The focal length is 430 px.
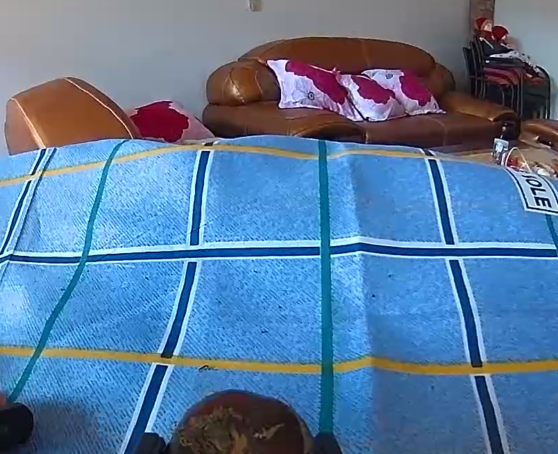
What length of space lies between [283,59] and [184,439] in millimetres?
2667

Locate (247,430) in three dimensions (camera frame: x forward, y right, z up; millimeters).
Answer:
(93, -7, -48)

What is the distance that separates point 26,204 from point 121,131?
0.92 metres

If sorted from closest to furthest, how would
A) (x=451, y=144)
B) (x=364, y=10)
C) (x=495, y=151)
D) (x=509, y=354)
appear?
(x=509, y=354), (x=495, y=151), (x=451, y=144), (x=364, y=10)

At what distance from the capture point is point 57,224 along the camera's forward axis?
0.912ft

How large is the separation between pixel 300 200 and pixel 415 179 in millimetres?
78

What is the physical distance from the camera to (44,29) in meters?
1.93

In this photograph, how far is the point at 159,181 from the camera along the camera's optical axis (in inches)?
10.97

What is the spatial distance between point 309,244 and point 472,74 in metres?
3.94

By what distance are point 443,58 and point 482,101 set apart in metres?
0.84

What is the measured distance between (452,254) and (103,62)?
2452mm

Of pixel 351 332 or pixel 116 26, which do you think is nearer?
pixel 351 332

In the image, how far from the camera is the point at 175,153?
28.5 centimetres

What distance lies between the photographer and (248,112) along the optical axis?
225.4cm

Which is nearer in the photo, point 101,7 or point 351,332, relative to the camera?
point 351,332

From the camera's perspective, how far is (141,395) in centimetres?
17.3

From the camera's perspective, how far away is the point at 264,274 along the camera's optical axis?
240 millimetres

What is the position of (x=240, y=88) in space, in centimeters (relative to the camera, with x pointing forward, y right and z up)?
(236.3, -20.0, 80.4)

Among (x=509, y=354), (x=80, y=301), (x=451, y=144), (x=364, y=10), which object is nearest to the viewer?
(x=509, y=354)

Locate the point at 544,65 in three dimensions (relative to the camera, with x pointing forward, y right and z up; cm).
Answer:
(320.6, 243.4, 165.1)

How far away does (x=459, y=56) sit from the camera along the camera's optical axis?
144.76 inches

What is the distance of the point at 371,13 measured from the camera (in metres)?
3.03

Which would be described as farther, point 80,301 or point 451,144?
point 451,144
